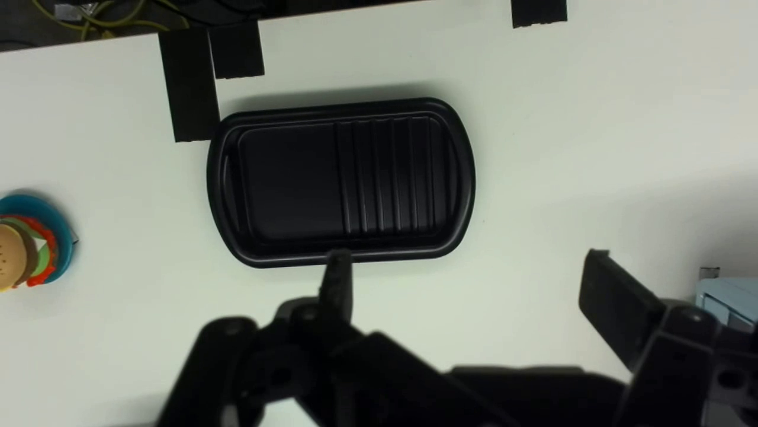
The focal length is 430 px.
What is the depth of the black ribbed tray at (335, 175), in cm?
41.4
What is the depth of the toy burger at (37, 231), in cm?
45.0
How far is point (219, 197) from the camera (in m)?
0.423
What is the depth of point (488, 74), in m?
0.419
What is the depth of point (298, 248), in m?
0.445
